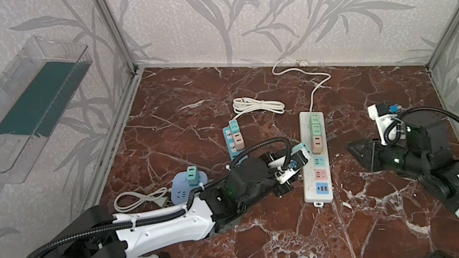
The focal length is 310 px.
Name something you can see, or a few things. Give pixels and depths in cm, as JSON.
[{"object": "green charger plug", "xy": [314, 121], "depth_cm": 99.8}, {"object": "pink charger plug", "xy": [238, 138], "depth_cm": 95.7}, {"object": "white cable of long strip", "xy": [329, 76], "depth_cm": 118.5}, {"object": "coiled white cable teal strip", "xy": [240, 105], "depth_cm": 109.2}]
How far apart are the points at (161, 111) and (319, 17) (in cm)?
65.7
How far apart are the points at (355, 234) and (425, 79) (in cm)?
68.8
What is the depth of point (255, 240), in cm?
83.7
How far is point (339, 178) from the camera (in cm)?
94.9
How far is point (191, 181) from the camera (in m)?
0.870
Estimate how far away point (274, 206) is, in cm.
89.4
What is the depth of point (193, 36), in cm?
118.5
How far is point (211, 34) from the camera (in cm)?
118.6
